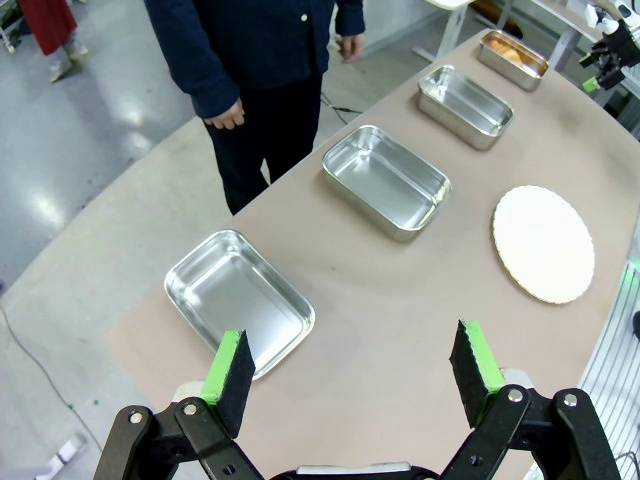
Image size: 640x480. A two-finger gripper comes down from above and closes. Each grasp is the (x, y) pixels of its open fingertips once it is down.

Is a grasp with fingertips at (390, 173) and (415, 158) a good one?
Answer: Yes

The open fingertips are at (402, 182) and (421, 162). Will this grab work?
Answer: Yes

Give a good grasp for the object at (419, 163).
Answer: [[398, 251], [400, 222]]

